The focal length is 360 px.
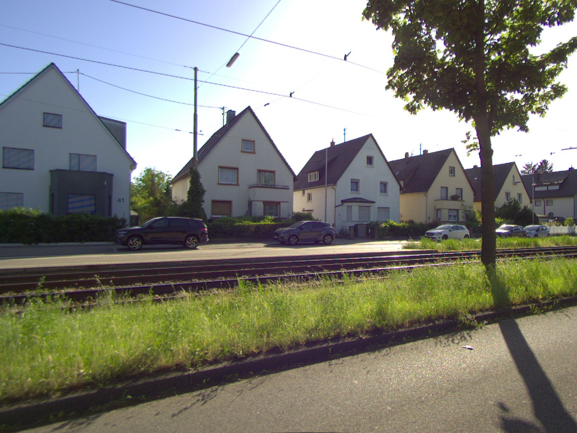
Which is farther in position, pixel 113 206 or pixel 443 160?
pixel 443 160

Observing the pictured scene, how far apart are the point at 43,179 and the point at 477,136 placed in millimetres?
26997

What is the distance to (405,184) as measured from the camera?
45.3 metres

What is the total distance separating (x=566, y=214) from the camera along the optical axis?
49640mm

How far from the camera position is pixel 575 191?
58.9 metres

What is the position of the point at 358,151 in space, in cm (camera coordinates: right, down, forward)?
(744, -664, 3738)

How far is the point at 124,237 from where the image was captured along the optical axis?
731 inches

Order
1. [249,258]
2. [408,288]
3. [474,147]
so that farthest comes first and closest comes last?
[249,258], [474,147], [408,288]

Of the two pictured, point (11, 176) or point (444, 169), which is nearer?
point (11, 176)

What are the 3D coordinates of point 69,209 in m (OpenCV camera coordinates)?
(-14.49, -0.47, 24.70)

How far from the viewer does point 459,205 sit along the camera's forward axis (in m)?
43.0

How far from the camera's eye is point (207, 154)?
98.9 feet

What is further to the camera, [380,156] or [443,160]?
[443,160]

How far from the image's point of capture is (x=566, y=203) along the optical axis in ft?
191

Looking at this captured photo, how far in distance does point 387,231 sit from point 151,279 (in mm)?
25251

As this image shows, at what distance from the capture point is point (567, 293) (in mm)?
6486

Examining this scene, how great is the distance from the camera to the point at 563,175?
6068 cm

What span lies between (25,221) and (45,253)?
4.37 metres

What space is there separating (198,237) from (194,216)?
4.00 meters

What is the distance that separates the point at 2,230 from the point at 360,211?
27826 millimetres

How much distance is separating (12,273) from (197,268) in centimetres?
460

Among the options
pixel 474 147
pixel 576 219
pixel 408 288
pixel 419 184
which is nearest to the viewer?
pixel 408 288

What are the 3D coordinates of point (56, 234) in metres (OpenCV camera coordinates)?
(-12.77, 0.96, 20.63)
